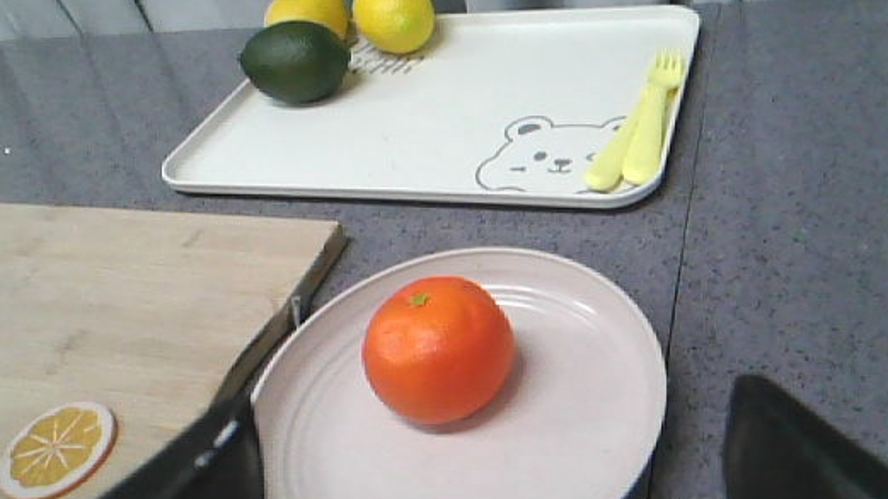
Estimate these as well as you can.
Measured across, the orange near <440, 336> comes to 6.8 cm.
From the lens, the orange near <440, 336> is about 37.3 cm away.
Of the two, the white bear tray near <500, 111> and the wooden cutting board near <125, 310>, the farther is the white bear tray.
